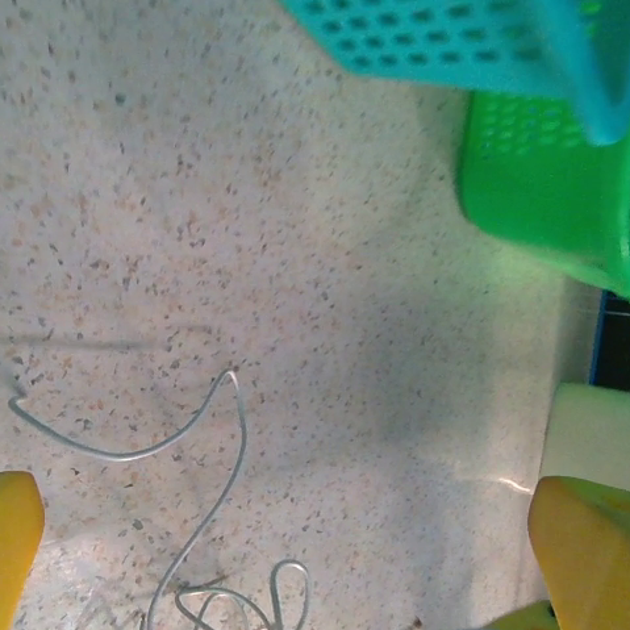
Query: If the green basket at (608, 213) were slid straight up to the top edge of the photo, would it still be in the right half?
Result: Yes.
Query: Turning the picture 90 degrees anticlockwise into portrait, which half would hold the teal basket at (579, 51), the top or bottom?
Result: Top.
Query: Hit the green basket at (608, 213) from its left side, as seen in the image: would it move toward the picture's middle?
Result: No.
